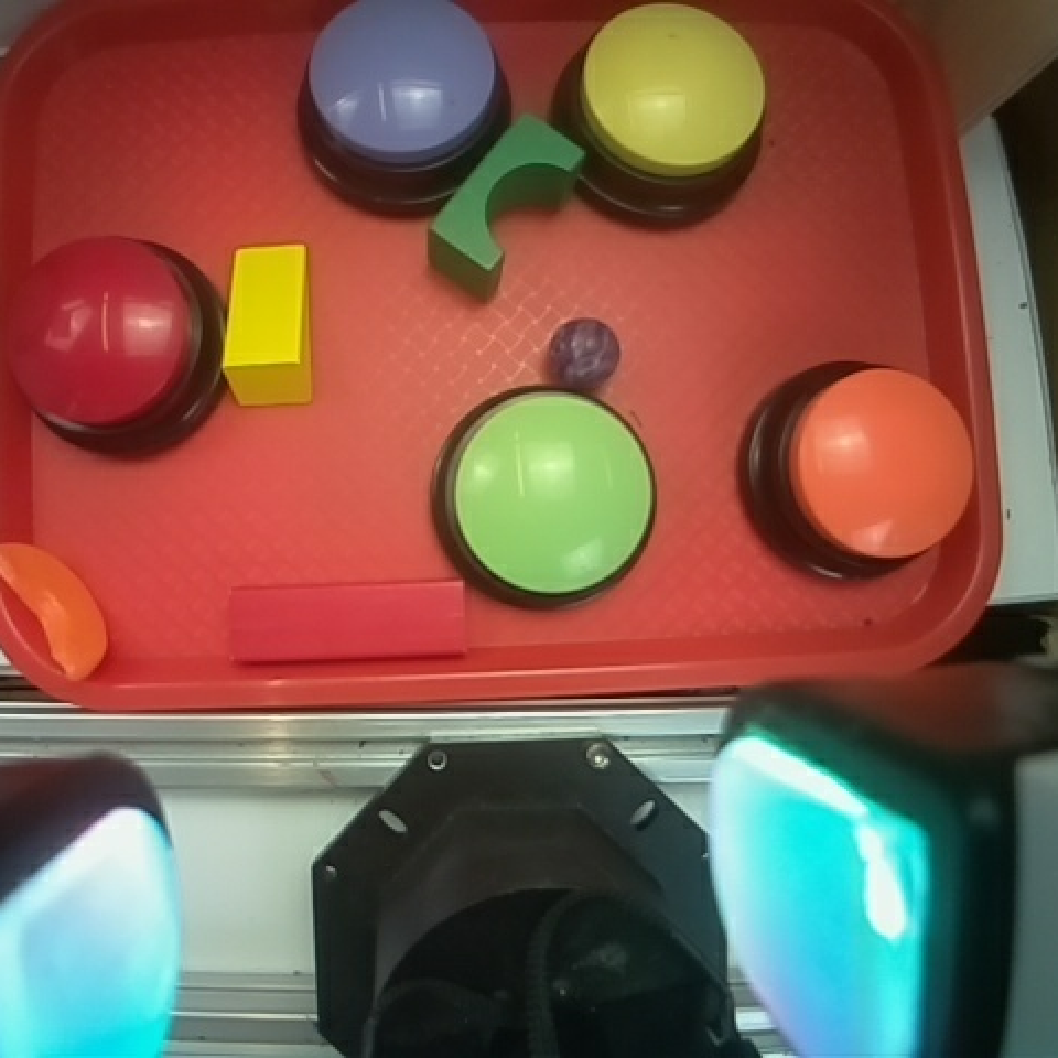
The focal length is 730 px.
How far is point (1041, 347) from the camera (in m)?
0.307
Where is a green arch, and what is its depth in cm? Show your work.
Pixel: (501, 201)
Edge pixels: (448, 275), (559, 130)
Span in the image = √((559 − 448)² + (275 − 130)²) = 183 px
Real span ≈ 6.8 cm
Distance from the camera = focal length × real span / span in the image = 730 × 6.8 / 183 = 27.1 cm
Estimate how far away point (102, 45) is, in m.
0.299
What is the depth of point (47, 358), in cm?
26.4
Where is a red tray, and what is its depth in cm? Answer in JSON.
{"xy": [25, 265], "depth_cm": 29.3}
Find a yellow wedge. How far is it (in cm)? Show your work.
Pixel: (270, 322)
Edge pixels: (267, 247), (267, 406)
Span in the image = 406 − 247 = 159 px
Real span ≈ 6.2 cm
Distance from the camera = focal length × real span / span in the image = 730 × 6.2 / 159 = 28.5 cm
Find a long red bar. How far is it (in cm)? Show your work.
Pixel: (347, 622)
Edge pixels: (229, 627), (465, 618)
Span in the image = √((465 − 229)² + (627 − 618)²) = 236 px
Real span ≈ 9.0 cm
Distance from the camera = focal length × real span / span in the image = 730 × 9.0 / 236 = 27.8 cm
